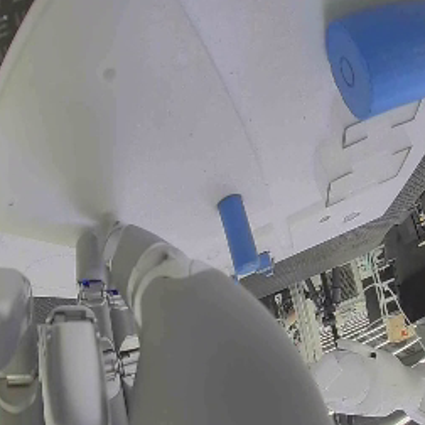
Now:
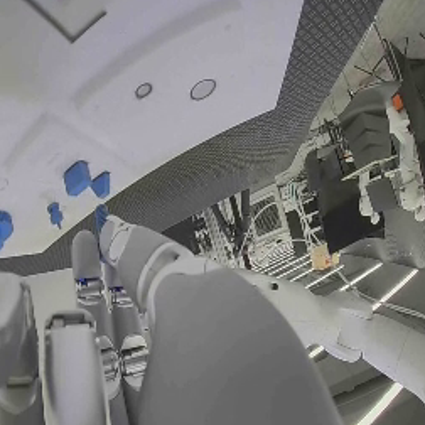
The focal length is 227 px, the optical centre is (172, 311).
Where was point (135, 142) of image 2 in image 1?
[298, 238]
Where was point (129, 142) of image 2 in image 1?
[295, 238]
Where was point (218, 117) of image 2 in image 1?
[348, 223]
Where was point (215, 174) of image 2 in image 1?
[325, 255]
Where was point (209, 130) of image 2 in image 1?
[339, 231]
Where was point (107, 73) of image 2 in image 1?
[313, 205]
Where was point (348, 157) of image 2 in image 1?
[423, 221]
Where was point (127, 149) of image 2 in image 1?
[291, 242]
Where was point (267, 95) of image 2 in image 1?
[379, 208]
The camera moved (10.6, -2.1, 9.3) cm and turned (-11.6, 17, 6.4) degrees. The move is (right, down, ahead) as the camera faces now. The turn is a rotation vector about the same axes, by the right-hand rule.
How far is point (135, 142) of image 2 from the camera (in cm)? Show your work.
In image 1: (298, 238)
Lens distortion: too large to triangulate
Estimated depth ~ 18.9 cm
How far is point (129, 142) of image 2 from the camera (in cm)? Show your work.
In image 1: (295, 238)
Lens distortion: too large to triangulate
Estimated depth ~ 18.4 cm
